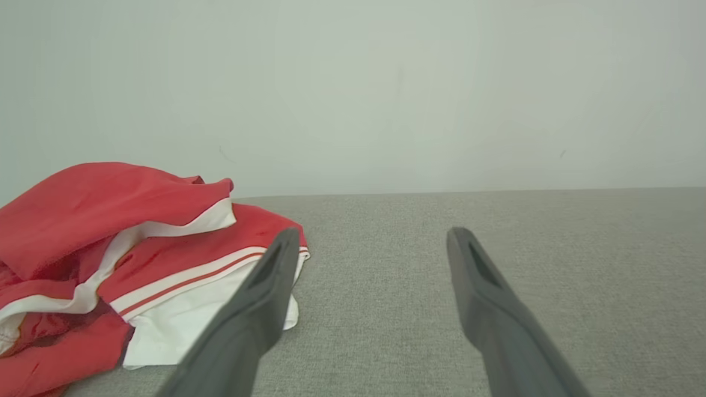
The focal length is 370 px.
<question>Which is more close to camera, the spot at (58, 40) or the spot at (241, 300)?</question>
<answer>The spot at (241, 300)</answer>
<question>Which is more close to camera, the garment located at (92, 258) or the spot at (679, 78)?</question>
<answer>The garment located at (92, 258)</answer>
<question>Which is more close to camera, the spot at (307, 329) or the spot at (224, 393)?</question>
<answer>The spot at (224, 393)</answer>
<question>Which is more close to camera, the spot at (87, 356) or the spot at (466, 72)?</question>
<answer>The spot at (87, 356)</answer>
